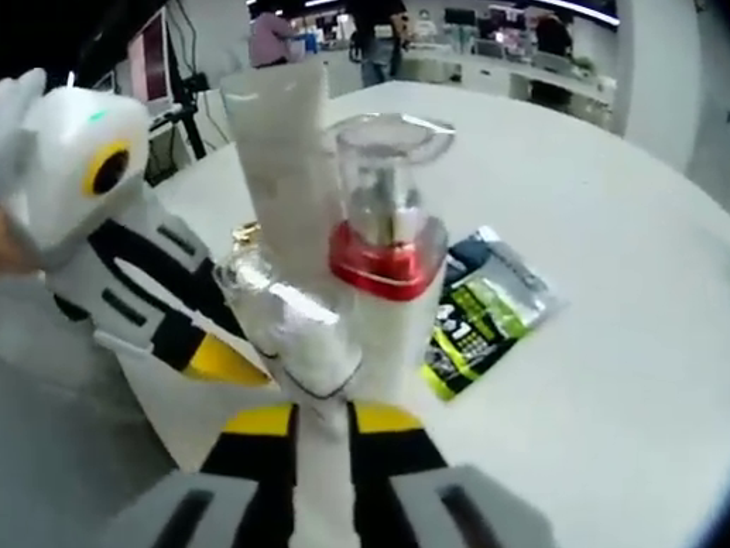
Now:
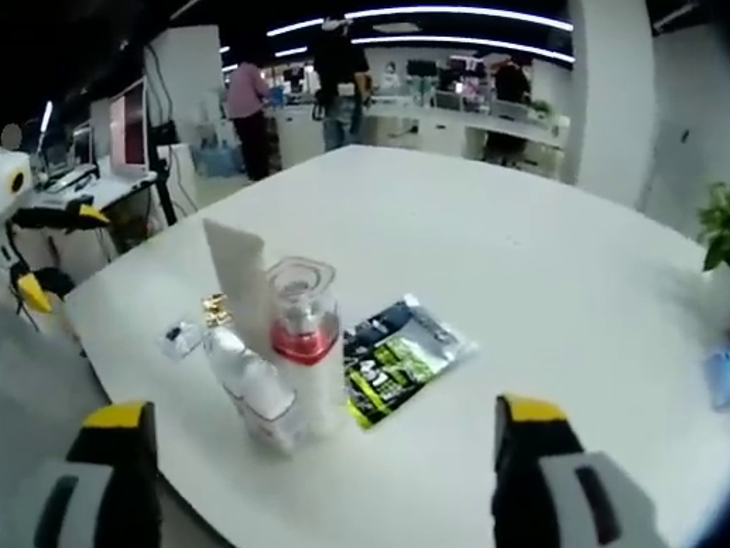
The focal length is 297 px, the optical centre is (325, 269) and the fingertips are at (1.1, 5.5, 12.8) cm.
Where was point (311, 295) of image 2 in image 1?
[409, 170]
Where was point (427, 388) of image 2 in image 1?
[518, 345]
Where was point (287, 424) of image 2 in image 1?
[345, 398]
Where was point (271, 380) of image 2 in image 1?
[327, 333]
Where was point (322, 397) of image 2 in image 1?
[406, 352]
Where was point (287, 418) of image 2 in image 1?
[346, 391]
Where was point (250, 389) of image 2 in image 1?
[292, 347]
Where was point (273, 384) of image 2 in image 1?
[329, 340]
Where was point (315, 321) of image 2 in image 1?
[413, 220]
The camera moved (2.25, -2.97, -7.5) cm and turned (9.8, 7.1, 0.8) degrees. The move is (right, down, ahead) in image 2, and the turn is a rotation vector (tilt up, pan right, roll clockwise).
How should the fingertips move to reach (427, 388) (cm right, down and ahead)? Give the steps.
In image 1: (518, 345)
Lens distortion: too large to triangulate
Depth by eye: about 26.4 cm
Right of the camera: about 10.1 cm
Down from the camera: about 11.8 cm
From the fingertips = (right, down, depth) - fingertips = (10.1, 11.8, 26.4) - (1.1, 5.5, 12.8) = (9.0, 6.3, 13.6) cm
Would the fingertips close on that exact spot? no
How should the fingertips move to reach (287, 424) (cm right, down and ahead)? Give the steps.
In image 1: (345, 398)
Lens distortion: too large to triangulate
Depth by eye: about 19.3 cm
Right of the camera: about -2.7 cm
Down from the camera: about 11.2 cm
From the fingertips = (right, down, depth) - fingertips = (-2.7, 11.2, 19.3) - (1.1, 5.5, 12.8) = (-3.8, 5.7, 6.5) cm
Would the fingertips close on that exact spot? no
